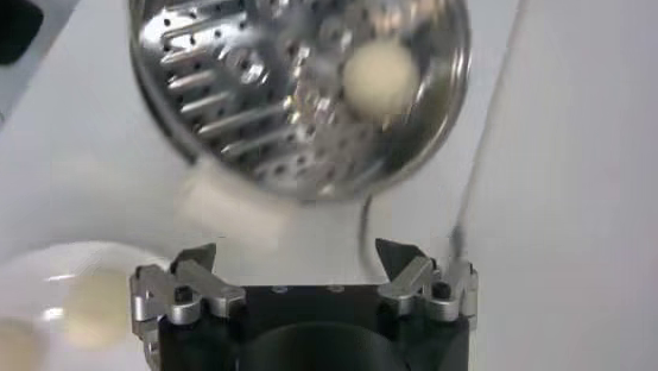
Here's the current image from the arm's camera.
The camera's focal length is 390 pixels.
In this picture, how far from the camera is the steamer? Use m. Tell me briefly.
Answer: Around 0.378 meters.
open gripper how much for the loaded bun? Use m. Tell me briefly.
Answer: Around 0.070 meters across.
